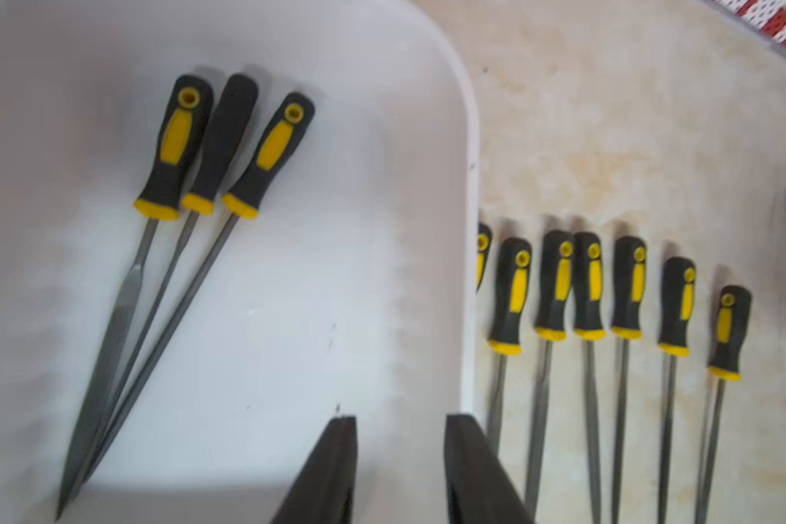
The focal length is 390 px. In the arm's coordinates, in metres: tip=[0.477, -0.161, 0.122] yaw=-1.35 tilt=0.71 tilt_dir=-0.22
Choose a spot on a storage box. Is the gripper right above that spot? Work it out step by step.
Storage box: pixel (465, 188)
Going straight down, the gripper lands at: (326, 358)
Offset right in the image ≈ 0.042 m
Offset up in the image ≈ 0.070 m
Image right, in the arm's axes = (cos(yaw), sin(yaw)) = (cos(-1.35), sin(-1.35)) = (0.219, -0.976)
Image up, in the arm's axes = (-sin(yaw), cos(yaw)) = (0.976, 0.219)
Move = offset right · image right + offset up · image up = 0.042 · (0.219, -0.976) + 0.070 · (0.976, 0.219) = (0.078, -0.026) m
Goal = tip + move = (0.477, -0.161) + (0.078, -0.026) = (0.555, -0.187) m
Length of the move = √(0.078² + (-0.026)²) = 0.082 m
Lined up (within 0.02 m)? 0.082 ≥ 0.02, so no
